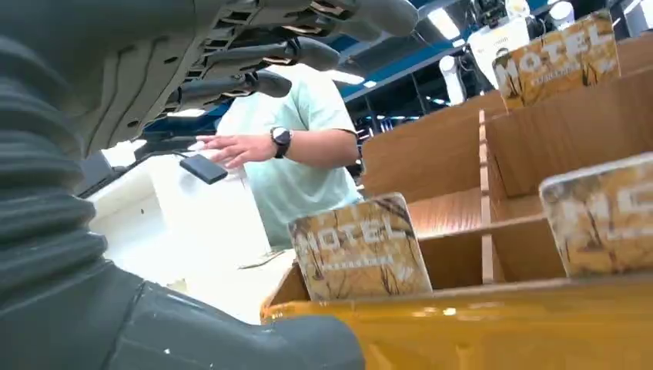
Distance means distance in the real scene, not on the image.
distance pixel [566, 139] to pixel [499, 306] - 13.4 cm
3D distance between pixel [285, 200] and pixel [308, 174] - 9.0 cm
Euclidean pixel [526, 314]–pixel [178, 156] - 62.0 cm
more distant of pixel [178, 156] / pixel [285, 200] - pixel [285, 200]
